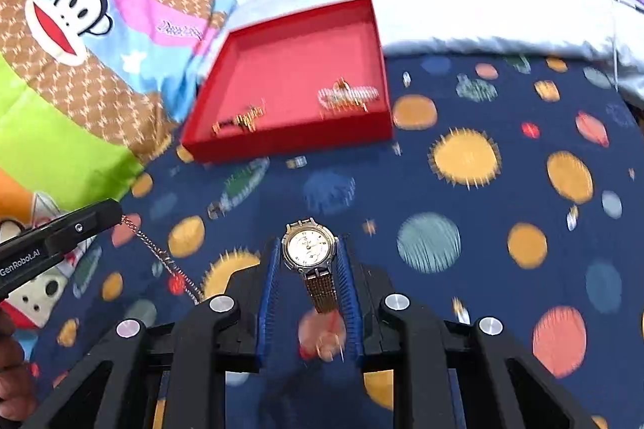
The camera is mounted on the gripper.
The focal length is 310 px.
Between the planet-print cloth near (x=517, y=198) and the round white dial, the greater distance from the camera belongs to the planet-print cloth.
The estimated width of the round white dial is 0.016 m.
